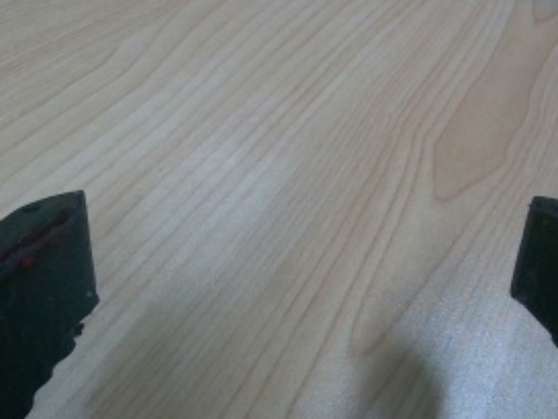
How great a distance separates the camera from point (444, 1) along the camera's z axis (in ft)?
0.696

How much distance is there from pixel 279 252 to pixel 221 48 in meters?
0.094

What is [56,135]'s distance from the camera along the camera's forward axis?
0.141m

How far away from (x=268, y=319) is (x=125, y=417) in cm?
4.0

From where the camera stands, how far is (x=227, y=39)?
179 millimetres

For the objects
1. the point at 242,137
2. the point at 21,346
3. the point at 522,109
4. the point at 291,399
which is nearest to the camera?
the point at 21,346

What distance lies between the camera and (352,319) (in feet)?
0.385

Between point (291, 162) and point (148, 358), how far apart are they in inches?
2.90

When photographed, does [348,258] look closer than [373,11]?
Yes

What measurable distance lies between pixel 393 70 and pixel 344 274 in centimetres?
9.6

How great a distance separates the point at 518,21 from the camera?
0.208 metres

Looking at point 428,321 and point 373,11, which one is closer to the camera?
point 428,321

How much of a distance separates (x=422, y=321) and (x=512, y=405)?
0.027 meters

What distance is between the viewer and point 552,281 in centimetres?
8.1

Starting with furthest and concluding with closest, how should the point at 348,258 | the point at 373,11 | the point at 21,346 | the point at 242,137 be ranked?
1. the point at 373,11
2. the point at 242,137
3. the point at 348,258
4. the point at 21,346

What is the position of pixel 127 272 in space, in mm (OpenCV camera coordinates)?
(-41, 17, 118)

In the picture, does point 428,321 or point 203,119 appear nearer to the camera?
point 428,321

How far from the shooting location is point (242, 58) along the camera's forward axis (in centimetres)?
17.4

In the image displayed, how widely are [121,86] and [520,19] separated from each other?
0.184 metres

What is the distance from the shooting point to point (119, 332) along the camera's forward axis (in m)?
0.109

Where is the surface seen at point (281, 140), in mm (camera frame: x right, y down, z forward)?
(1, -24, 151)

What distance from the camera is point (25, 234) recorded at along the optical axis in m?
0.067

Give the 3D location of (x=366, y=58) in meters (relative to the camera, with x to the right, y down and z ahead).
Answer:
(0.036, -0.062, 0.181)
